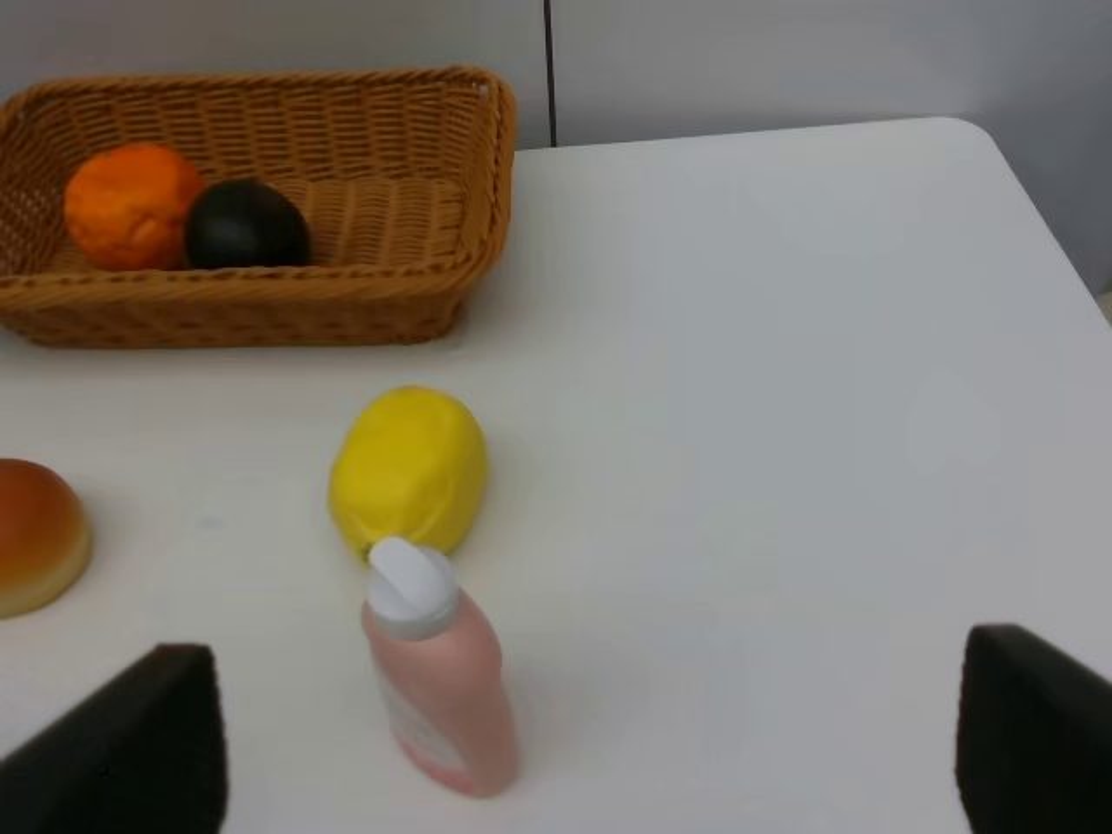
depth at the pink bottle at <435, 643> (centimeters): 33.1
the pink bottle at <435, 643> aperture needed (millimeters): 43
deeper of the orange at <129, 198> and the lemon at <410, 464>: orange
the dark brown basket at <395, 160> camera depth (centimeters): 65.2
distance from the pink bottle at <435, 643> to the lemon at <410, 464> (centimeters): 12.2
